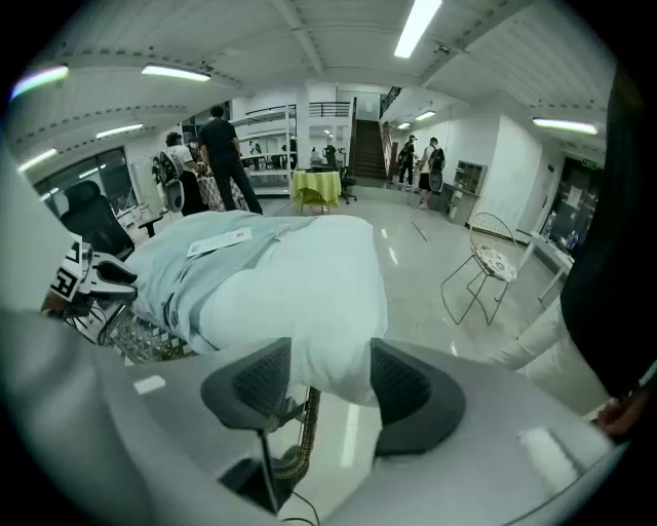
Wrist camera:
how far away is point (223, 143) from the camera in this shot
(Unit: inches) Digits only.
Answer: 55.5
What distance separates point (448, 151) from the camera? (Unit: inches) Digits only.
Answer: 113.4
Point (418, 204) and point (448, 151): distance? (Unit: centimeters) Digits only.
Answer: 177.1
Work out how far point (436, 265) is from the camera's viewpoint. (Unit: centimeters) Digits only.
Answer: 154.5
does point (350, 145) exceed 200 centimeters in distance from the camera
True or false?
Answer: true
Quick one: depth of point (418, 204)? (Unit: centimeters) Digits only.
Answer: 337.7
